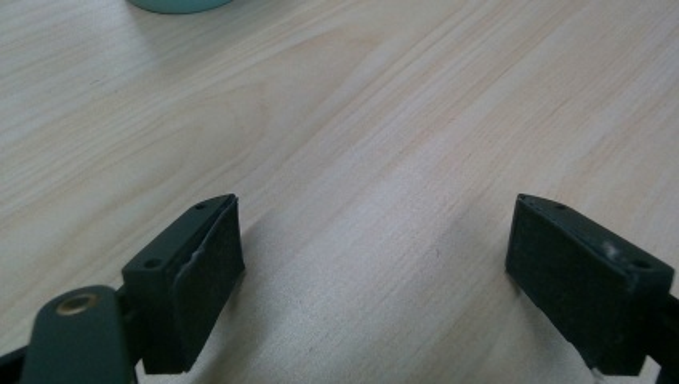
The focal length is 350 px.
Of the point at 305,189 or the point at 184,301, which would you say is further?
the point at 305,189

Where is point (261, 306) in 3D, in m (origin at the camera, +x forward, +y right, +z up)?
(0.098, -0.022, -0.032)

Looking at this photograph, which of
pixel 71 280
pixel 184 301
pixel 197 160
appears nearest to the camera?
pixel 184 301

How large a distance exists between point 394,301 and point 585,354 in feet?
0.148

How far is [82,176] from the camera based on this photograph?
0.118 meters

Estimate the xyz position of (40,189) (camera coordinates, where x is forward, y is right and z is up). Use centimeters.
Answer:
(11.6, -10.1, 0.1)

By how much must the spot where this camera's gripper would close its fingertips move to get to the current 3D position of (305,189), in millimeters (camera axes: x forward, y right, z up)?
(3, -21, 8)

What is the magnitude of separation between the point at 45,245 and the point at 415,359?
4.54 inches

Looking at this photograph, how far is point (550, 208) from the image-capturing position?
0.080 metres

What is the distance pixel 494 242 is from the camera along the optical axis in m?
0.107

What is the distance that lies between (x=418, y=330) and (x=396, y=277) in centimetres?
1.5

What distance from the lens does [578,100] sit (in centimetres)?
13.5

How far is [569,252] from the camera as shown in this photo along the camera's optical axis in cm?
7.0

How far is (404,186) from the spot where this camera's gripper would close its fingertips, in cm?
1.6

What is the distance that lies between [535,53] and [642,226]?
81mm

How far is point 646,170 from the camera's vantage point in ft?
0.393

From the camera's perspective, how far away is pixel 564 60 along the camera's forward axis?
14.6cm

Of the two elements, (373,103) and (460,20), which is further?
(460,20)

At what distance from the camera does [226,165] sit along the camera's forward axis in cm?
12.1

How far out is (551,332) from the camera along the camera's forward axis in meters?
0.095

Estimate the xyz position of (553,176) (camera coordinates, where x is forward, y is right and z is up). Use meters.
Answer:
(0.119, 0.073, 0.005)

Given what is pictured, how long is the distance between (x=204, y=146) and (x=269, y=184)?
0.030 meters

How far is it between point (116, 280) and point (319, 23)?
13.1 centimetres

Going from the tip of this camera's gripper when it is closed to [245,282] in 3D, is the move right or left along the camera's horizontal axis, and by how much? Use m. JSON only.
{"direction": "left", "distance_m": 0.037}

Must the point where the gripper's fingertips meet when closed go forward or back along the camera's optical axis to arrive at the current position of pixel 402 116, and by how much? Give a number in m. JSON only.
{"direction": "forward", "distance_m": 0.018}

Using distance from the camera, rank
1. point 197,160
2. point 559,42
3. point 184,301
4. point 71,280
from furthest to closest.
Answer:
1. point 559,42
2. point 197,160
3. point 71,280
4. point 184,301

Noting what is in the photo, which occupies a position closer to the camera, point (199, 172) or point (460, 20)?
point (199, 172)
